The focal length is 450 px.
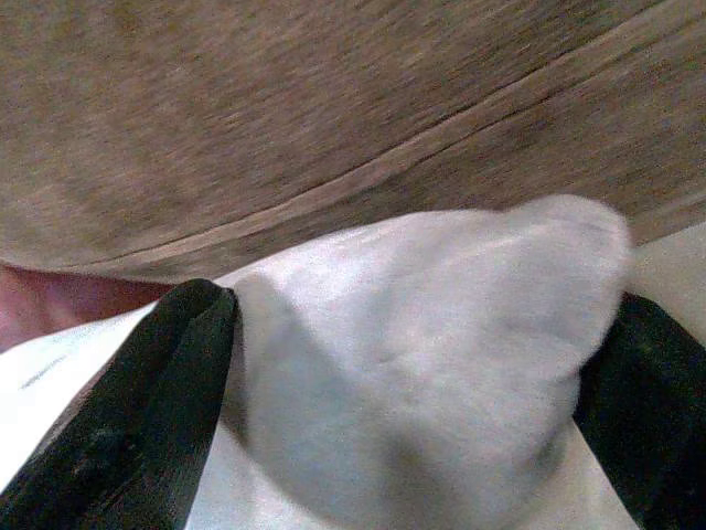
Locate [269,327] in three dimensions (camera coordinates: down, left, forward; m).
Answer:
(0.014, 0.018, 0.094)

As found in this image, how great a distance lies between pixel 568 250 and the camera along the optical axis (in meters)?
0.070

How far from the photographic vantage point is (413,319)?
74mm

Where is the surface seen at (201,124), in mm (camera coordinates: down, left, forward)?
(-34, 38, 111)

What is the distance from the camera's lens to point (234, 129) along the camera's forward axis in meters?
0.112

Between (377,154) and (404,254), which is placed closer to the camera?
(404,254)

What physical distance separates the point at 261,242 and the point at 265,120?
0.148 feet

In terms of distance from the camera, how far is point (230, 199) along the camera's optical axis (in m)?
0.135

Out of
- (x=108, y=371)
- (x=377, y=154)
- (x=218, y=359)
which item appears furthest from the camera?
(x=377, y=154)

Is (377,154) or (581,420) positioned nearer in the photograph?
(581,420)

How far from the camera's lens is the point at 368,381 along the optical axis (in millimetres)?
78

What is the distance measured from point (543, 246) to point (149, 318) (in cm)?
6.7

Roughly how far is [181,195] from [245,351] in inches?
2.30

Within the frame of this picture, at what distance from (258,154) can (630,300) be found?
3.60 inches

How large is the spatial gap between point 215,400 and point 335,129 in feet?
0.224

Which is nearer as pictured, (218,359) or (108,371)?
(108,371)

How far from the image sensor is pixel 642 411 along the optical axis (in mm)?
69

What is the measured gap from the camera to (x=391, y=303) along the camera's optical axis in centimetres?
7.8

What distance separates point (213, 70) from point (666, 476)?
0.369 feet

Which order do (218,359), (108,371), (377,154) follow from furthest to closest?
(377,154)
(218,359)
(108,371)

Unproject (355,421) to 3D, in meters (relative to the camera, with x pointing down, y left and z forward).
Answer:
(0.028, 0.000, 0.078)

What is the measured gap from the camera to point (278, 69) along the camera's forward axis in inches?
3.84

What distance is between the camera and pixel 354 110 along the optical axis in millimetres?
106
